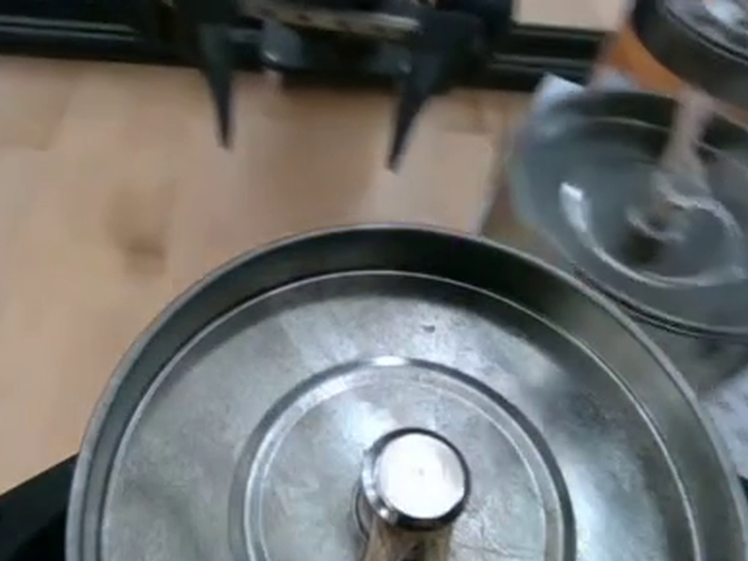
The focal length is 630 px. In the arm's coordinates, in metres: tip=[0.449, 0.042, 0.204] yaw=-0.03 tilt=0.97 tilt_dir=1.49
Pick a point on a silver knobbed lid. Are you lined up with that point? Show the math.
Silver knobbed lid: pixel (414, 476)
Spot straight below the gripper: (385, 452)
Error right in the image ≈ -0.001 m
Error up in the image ≈ -0.017 m
Image right, in the arm's axes = (cos(yaw), sin(yaw)) = (cos(-0.03), sin(-0.03)) = (1.000, -0.030)
Image up, in the arm's axes = (-sin(yaw), cos(yaw)) = (0.030, 1.000)
Move = error right × image right + error up × image up = -0.001 × (1.000, -0.030) + (-0.017) × (0.030, 1.000) = (-0.002, -0.017) m
New position = tip + move = (0.449, 0.042) + (-0.002, -0.017) = (0.447, 0.025) m
Length of the move = √((-0.002)² + (-0.017)²) = 0.017 m
Lined up (within 0.02 m)? 0.017 < 0.02, so yes
